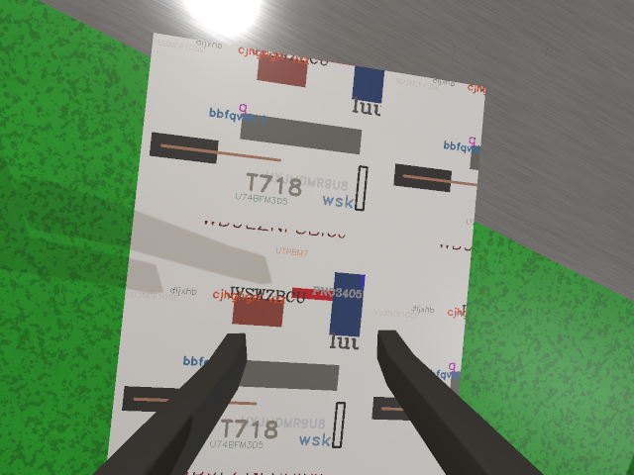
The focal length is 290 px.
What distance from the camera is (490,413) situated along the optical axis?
0.194m

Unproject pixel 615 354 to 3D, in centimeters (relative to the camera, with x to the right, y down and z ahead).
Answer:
(20.7, 8.1, 20.4)

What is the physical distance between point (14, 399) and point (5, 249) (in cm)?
8.3

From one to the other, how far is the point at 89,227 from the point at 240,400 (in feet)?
0.439

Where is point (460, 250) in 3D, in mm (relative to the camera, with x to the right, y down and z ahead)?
(93, 9, 192)

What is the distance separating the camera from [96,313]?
16.8 centimetres

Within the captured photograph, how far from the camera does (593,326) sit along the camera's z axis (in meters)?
0.202

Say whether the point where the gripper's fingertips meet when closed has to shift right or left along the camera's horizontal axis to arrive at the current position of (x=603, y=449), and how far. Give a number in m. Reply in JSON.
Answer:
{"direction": "right", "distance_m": 0.200}

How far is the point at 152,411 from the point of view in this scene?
0.171 meters

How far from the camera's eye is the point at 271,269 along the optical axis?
179mm

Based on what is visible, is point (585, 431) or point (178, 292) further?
point (585, 431)

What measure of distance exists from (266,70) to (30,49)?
0.132m

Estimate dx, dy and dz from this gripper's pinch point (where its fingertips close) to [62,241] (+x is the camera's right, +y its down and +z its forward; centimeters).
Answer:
(-14.2, -4.6, 3.5)

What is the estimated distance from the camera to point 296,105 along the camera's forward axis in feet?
0.594

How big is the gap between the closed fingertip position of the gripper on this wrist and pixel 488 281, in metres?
0.133

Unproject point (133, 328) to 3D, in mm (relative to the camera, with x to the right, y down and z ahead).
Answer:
(-106, 53, 170)

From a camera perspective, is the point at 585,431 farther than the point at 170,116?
Yes

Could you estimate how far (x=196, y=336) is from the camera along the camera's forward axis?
0.174 m

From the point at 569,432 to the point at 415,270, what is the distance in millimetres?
156

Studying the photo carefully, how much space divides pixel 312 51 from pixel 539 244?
19.6 centimetres

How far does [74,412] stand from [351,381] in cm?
16.0

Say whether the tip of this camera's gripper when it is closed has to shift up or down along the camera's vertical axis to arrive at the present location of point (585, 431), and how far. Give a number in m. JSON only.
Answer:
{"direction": "down", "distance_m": 0.084}

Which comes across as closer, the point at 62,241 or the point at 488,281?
the point at 62,241

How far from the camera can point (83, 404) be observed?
16.7 cm

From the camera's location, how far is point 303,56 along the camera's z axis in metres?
0.183
